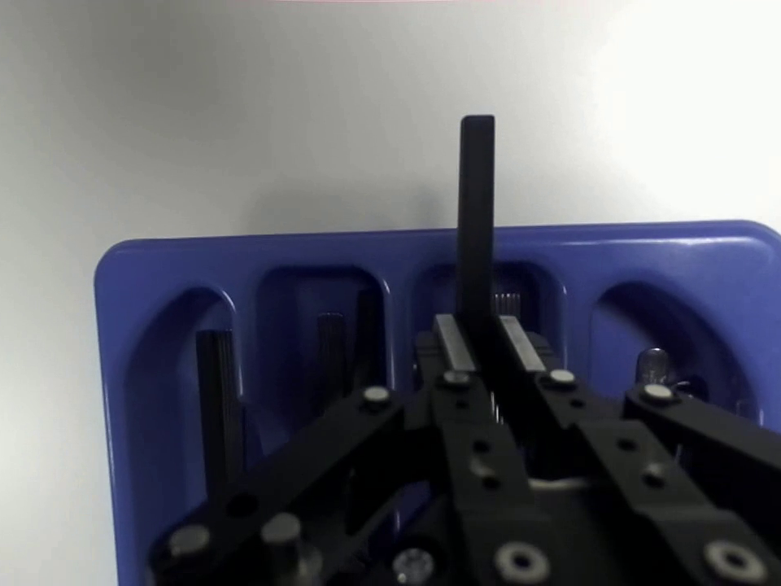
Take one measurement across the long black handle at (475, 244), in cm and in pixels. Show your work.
Physical size ≈ 6.2 cm
Edge pixels: (475, 333), (476, 115)
Size in pixels = √((476 − 475)² + (333 − 115)²) = 218 px
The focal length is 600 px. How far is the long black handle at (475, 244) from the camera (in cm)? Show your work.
Distance = focal length × physical size / size in pixels = 600 × 6.2 / 218 = 17.1 cm
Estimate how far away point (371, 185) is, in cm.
28.5
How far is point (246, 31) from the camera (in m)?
0.289
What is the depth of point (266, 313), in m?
0.258
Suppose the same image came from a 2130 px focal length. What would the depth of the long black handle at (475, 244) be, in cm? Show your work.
Distance = focal length × physical size / size in pixels = 2130 × 6.2 / 218 = 60.6 cm
